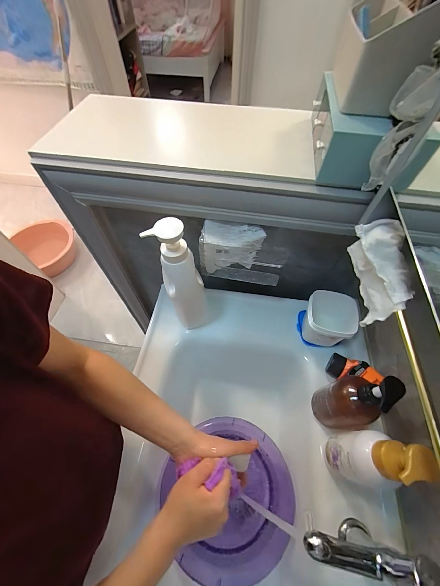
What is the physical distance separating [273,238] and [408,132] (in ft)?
0.84

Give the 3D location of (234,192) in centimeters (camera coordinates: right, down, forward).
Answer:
(2.6, -17.6, 42.5)

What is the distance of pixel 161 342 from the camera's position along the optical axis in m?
0.61

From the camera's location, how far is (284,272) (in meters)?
0.64

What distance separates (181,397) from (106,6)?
1898 millimetres

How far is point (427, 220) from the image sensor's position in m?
0.41

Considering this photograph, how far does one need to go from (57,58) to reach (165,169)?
58.09 inches

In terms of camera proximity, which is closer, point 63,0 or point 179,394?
point 179,394

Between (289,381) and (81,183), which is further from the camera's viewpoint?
(289,381)

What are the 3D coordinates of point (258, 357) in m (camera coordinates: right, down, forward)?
(0.095, 0.162, 0.605)

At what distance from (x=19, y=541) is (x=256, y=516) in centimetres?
46.0

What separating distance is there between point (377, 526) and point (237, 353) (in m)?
0.38

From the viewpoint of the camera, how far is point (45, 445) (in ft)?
0.72

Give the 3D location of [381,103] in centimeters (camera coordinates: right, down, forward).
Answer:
(23.3, -27.4, 35.0)

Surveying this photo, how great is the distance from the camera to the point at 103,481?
0.32m

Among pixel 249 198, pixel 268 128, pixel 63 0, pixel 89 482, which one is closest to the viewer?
pixel 89 482

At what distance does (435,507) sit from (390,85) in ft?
1.96

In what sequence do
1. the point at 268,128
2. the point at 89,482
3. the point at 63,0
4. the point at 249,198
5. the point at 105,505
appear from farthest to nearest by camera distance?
the point at 63,0, the point at 268,128, the point at 249,198, the point at 105,505, the point at 89,482

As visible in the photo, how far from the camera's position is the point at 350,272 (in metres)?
0.61

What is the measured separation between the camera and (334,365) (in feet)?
1.68

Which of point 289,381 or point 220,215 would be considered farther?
point 289,381

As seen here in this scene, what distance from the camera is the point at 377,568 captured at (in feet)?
0.99

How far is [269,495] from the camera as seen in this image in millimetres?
516
